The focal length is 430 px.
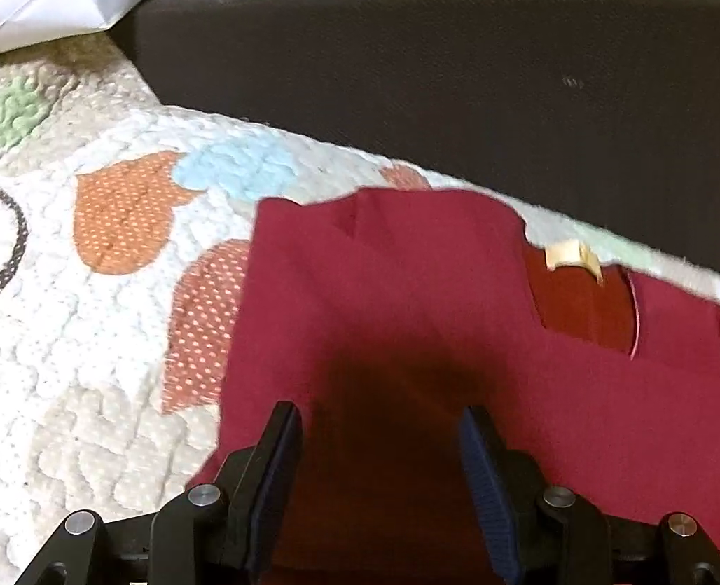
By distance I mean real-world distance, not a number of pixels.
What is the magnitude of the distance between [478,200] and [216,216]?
0.15 m

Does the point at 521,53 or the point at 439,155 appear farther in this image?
the point at 439,155

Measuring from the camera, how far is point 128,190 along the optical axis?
0.24m

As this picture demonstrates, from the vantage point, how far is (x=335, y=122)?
33.9 cm

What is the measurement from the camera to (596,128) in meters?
0.29

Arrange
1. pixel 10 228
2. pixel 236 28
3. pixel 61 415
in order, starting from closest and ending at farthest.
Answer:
1. pixel 61 415
2. pixel 10 228
3. pixel 236 28

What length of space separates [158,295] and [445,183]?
22.3 cm

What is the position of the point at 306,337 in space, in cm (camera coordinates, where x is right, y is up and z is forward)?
(-2.1, -1.7, 16.5)

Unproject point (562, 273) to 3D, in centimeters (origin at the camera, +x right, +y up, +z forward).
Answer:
(12.6, 1.3, 25.0)

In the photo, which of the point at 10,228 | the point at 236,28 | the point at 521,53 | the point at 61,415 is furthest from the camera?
the point at 236,28

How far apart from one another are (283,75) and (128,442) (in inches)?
11.63

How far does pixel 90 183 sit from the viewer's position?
244 mm

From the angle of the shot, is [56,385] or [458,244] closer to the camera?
[56,385]

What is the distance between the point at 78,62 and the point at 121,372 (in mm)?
341

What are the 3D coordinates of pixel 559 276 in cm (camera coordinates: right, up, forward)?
(12.4, 1.1, 25.0)

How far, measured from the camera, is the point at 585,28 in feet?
0.79

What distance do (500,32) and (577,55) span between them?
6.0 cm

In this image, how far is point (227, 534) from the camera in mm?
69

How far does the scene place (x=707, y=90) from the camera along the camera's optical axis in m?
0.23

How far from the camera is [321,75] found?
317 millimetres

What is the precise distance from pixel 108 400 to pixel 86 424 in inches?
0.63

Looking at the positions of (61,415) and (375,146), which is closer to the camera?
(61,415)

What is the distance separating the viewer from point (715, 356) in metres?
0.22
